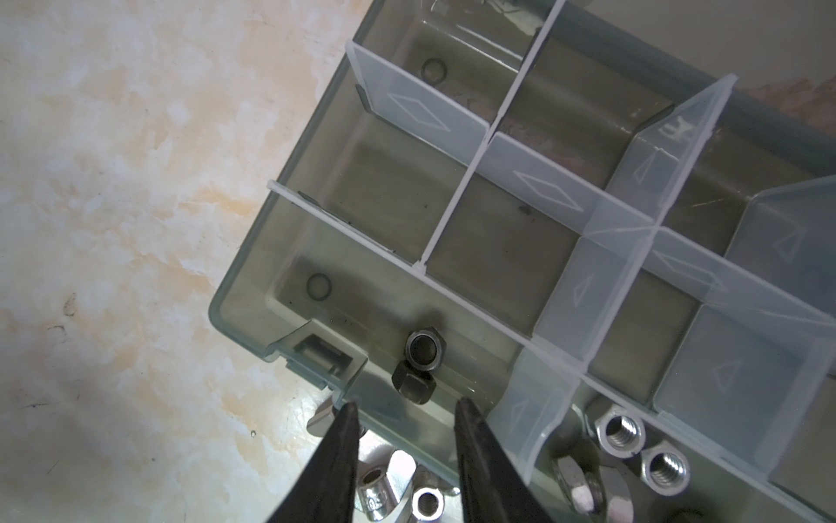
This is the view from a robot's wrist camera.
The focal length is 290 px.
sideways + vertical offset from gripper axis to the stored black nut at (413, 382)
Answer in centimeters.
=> Move 0.1 centimeters to the right and 3.6 centimeters down.
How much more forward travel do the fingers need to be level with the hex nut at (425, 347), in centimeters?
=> I'd say 6.3 centimeters.
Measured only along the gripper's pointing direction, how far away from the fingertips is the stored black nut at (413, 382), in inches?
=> Still 1.9 inches.
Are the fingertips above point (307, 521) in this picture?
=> Yes.
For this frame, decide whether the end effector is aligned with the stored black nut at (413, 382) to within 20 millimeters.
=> no
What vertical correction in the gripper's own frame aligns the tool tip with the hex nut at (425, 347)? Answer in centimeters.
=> In the end effector's frame, the vertical correction needed to align with the hex nut at (425, 347) is 2.9 centimeters down.
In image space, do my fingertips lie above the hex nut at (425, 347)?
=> No.
